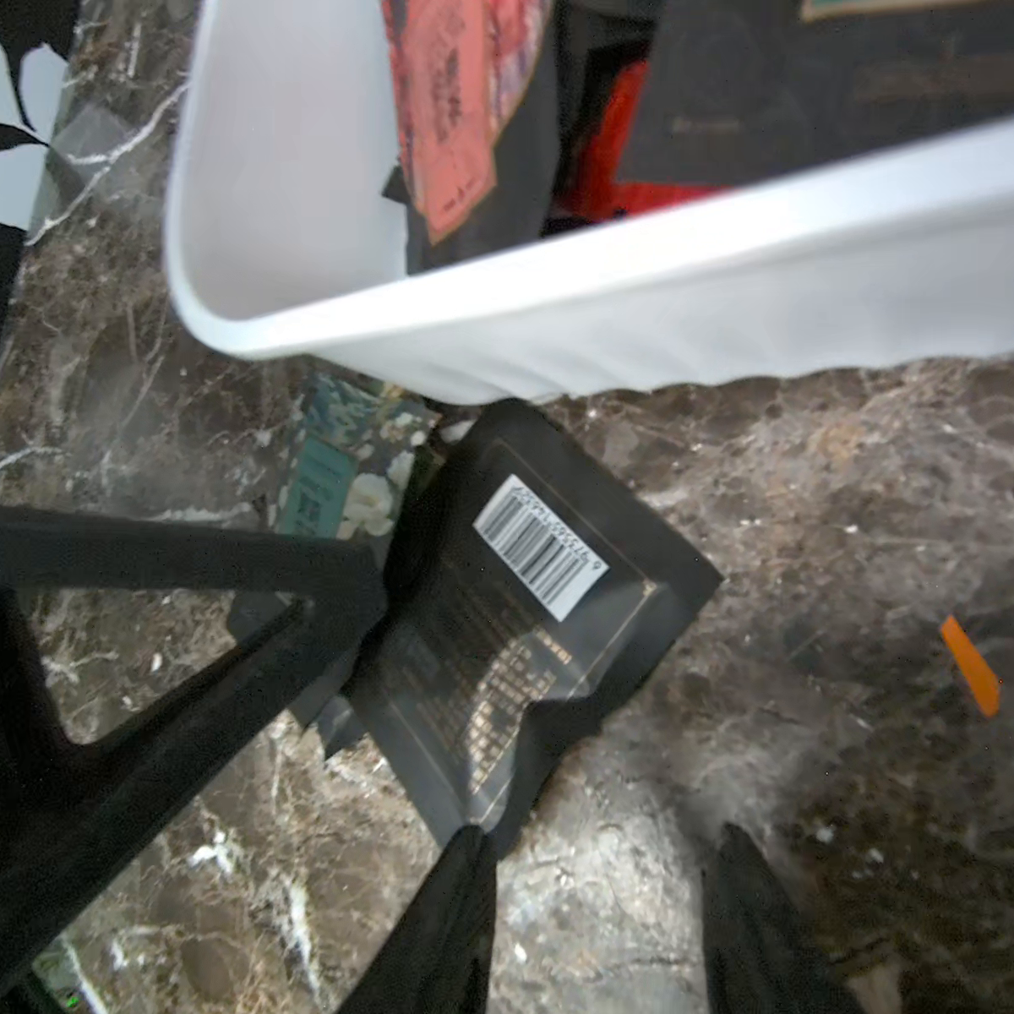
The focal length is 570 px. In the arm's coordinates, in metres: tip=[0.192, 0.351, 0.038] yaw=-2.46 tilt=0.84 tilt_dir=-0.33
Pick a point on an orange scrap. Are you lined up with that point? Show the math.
Orange scrap: pixel (973, 667)
Going straight down, the gripper lands at: (660, 808)
Error right in the picture ~ 0.058 m
Error up in the picture ~ 0.027 m
Picture right, in the arm's axes = (cos(yaw), sin(yaw)) = (cos(-2.46), sin(-2.46)) = (-0.777, -0.630)
Picture up, in the arm's axes = (-sin(yaw), cos(yaw)) = (0.630, -0.777)
Move = error right * picture right + error up * picture up = 0.058 * (-0.777, -0.630) + 0.027 * (0.630, -0.777) = (-0.028, -0.058) m
Goal = tip + move = (0.192, 0.351) + (-0.028, -0.058) = (0.164, 0.293) m
Length of the move = sqrt((-0.028)**2 + (-0.058)**2) = 0.064 m
Lined up (within 0.02 m)? 0.064 >= 0.02, so no
